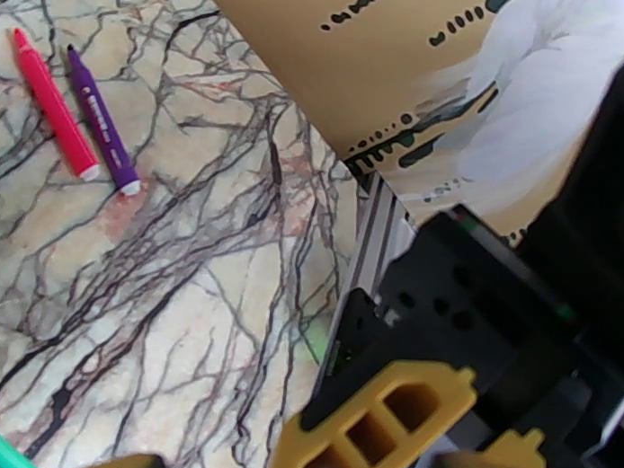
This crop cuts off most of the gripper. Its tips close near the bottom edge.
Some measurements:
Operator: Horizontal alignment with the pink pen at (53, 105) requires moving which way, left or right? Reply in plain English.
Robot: With the gripper as reference, the pink pen at (53, 105) sits to the left.
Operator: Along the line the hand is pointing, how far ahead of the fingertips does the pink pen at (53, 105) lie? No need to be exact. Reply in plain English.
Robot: The along-axis distance from the fingertips to the pink pen at (53, 105) works out to 0.30 m.
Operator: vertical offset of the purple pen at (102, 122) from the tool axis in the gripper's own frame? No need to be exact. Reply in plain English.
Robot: The TCP, moving up or down in the gripper frame to center on the purple pen at (102, 122), needs to go 0.06 m down.
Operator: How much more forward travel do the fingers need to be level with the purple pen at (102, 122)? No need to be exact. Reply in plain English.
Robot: The gripper's remaining advance to be level with the purple pen at (102, 122) is 0.32 m.
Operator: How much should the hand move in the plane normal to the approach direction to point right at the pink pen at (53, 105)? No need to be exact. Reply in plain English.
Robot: Aligning the claw with the pink pen at (53, 105) in the gripper's frame takes 0.15 m left and 0.04 m down.
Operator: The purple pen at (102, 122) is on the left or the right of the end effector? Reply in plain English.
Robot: In the photo, the purple pen at (102, 122) is found to the left of the gripper.
